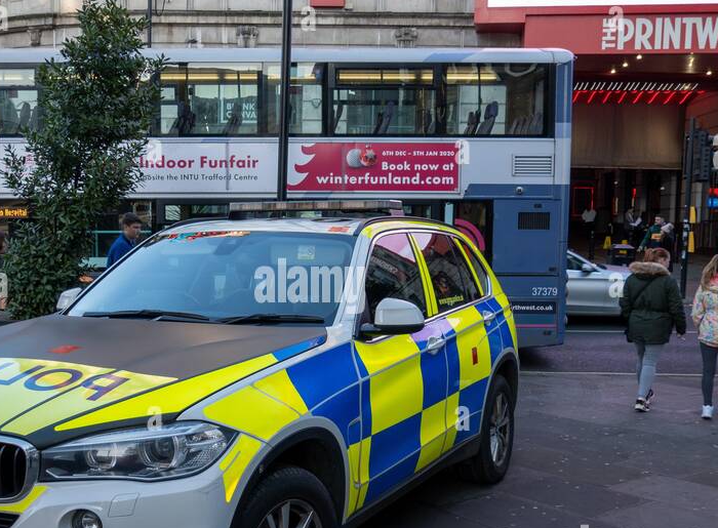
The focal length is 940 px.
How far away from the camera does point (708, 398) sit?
9.61 m

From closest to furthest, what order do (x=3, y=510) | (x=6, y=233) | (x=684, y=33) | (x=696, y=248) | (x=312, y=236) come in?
(x=3, y=510)
(x=312, y=236)
(x=6, y=233)
(x=684, y=33)
(x=696, y=248)

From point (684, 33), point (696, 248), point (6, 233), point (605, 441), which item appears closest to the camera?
point (605, 441)

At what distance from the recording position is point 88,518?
10.7 feet

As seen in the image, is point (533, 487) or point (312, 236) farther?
point (533, 487)

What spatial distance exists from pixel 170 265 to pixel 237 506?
2.13 metres

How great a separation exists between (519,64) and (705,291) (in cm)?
483

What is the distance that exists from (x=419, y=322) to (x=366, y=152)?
29.3ft

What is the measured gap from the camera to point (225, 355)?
4.04 m

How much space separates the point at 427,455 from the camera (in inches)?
214

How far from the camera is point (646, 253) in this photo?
10162mm

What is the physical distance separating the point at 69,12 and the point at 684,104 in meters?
23.5

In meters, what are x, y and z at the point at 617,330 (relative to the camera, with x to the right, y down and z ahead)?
(4.74, 1.24, 17.49)

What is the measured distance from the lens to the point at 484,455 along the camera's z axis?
658 cm

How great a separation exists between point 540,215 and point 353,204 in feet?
24.9

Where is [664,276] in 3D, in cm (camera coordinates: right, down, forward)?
(310, 14, 979)

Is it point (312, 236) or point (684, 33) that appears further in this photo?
point (684, 33)

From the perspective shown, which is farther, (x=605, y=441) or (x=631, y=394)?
(x=631, y=394)

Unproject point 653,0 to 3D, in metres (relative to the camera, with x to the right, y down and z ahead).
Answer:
(8.46, -7.54, 28.25)

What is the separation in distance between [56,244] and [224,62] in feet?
16.8

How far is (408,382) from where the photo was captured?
5104 millimetres

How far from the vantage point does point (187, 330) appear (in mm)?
4521

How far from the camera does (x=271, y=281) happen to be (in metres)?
5.02
